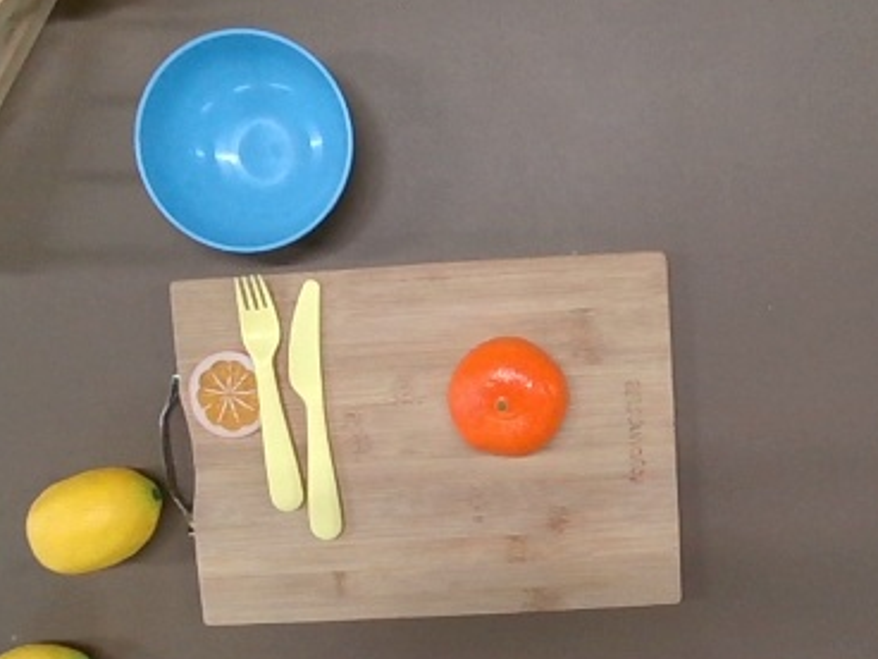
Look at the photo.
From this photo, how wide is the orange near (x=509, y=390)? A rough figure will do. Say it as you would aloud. seven centimetres
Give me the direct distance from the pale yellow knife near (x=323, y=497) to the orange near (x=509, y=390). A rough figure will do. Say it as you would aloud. sixteen centimetres
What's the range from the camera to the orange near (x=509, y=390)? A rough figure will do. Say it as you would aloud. fifty-six centimetres
